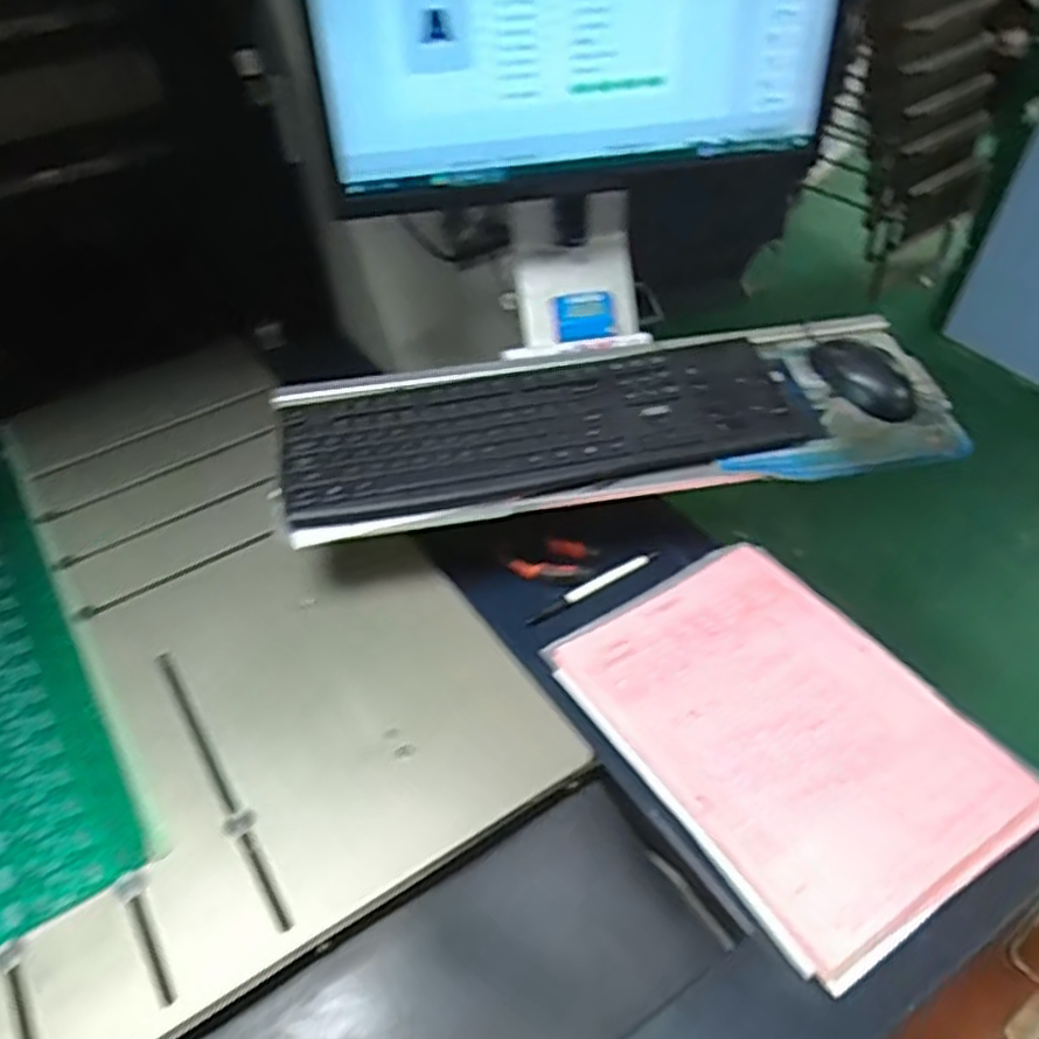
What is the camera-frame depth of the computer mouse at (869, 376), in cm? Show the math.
Edge pixels: (814, 344), (917, 412)
True size across the view ≈ 11.3 cm
Apparent size = √((917 - 814)² + (412 - 344)²) = 123 px
Focal length ≈ 880 px
Depth = focal length × true size / apparent size = 880 × 11.3 / 123 = 80.8 cm
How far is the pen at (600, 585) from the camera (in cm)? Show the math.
Edge pixels: (527, 621), (657, 552)
True size across the view ≈ 13.1 cm
Apparent size = √((657 - 527)² + (621 - 552)²) = 147 px
Depth = focal length × true size / apparent size = 880 × 13.1 / 147 = 78.4 cm
